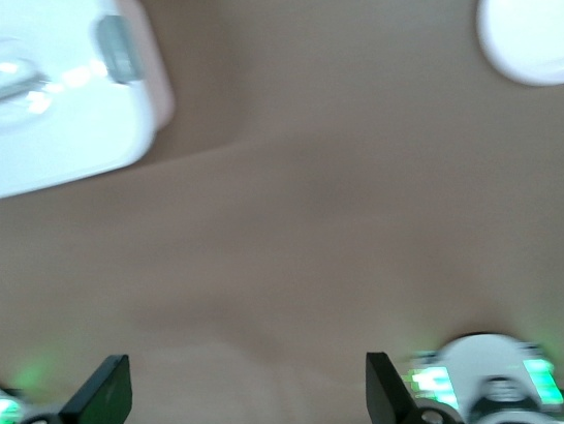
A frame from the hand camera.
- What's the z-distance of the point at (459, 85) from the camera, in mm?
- 531 mm
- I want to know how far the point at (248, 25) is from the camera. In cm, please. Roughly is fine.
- 54 cm
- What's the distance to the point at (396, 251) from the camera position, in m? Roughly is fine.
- 0.62 m
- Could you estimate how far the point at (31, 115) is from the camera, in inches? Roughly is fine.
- 18 in
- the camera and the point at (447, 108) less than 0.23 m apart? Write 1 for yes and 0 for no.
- 0
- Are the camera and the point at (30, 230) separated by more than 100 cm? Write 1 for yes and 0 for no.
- 0
